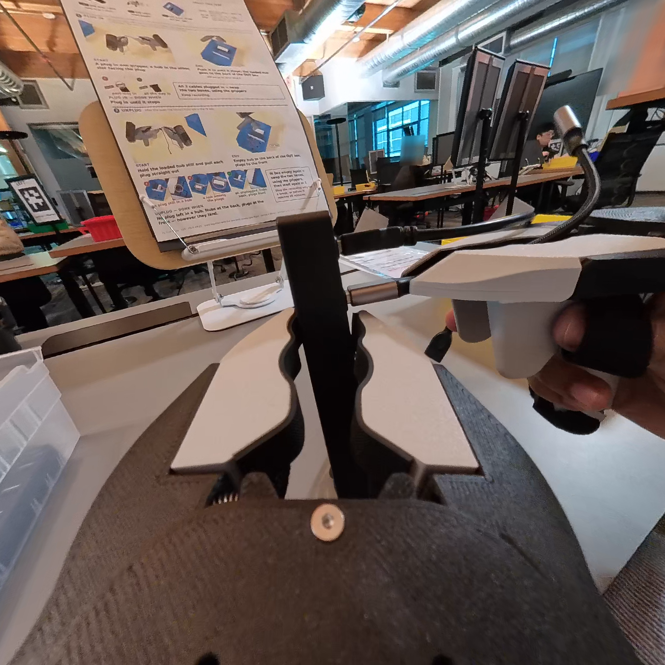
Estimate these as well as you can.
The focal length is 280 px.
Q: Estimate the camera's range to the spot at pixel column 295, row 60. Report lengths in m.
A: 4.423 m
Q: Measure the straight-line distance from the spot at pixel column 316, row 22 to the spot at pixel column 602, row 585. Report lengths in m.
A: 5.287 m
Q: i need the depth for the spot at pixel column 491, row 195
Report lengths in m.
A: 2.668 m
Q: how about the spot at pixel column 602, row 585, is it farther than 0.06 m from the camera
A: yes
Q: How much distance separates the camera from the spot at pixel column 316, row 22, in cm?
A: 352.5 cm
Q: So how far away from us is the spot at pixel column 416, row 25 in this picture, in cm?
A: 470.6 cm
